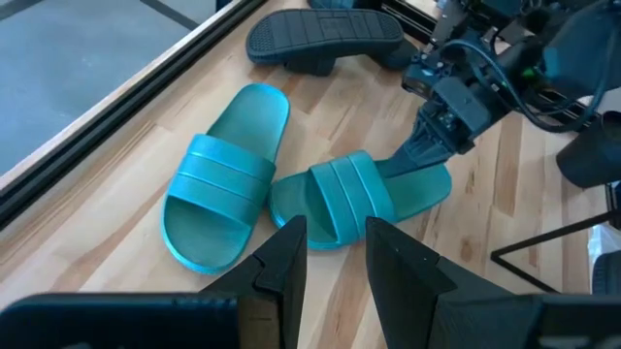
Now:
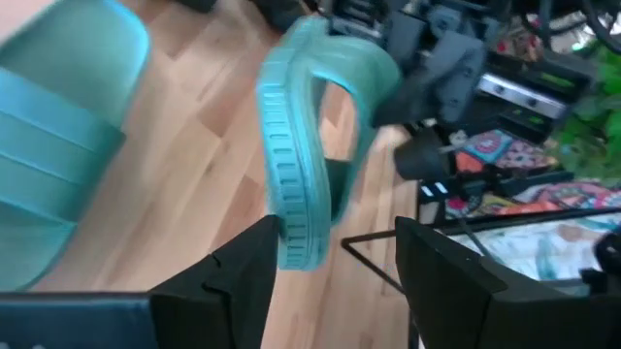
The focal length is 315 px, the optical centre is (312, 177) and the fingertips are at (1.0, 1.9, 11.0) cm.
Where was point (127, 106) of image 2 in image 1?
[278, 148]
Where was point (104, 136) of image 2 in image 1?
[263, 167]
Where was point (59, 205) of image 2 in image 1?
[241, 213]
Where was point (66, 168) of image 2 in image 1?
[243, 189]
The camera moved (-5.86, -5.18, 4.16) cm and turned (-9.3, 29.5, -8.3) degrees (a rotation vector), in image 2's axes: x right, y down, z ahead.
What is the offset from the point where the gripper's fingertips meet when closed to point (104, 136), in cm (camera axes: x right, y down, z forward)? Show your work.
In image 1: (263, 167)
Lens distortion: small
With the camera's turn undone = (263, 167) rotated by (9.3, -29.5, 8.3) degrees = (66, 81)
Disparity in y = 81 - 136 = -55 px
Pixels from centre = 81 - 177 = -96 px
Depth = (focal length · move down - pixels from centre · move ahead) / disparity = (315 · (-5.18) - (-96) · 4.16) / (-55) = (-1631.7 - (-399.36)) / (-55) = -1232.34 / (-55) = 22.4 cm
Right of the camera ≈ -15.0 cm
Down from the camera ≈ -3.0 cm
From the fingertips = (right, down, depth) - fingertips = (-15.0, -3.0, 22.4) - (1.0, 1.9, 11.0) = (-16.0, -4.9, 11.4) cm
Between the fingers? no
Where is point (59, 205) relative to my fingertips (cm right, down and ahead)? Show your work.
In image 1: (241, 213)
Lens distortion: small
With the camera's turn undone = (241, 213) rotated by (9.3, -29.5, 8.3) degrees = (25, 135)
Disparity in y = 135 - 205 = -70 px
Pixels from centre = 135 - 177 = -42 px
Depth = (focal length · move down - pixels from centre · move ahead) / disparity = (315 · (-5.18) - (-42) · 4.16) / (-70) = (-1631.7 - (-174.72)) / (-70) = -1456.98 / (-70) = 20.8 cm
Right of the camera ≈ -16.9 cm
Down from the camera ≈ 1.9 cm
From the fingertips = (right, down, depth) - fingertips = (-16.9, 1.9, 20.8) - (1.0, 1.9, 11.0) = (-17.9, 0.0, 9.8) cm
Between the fingers? no
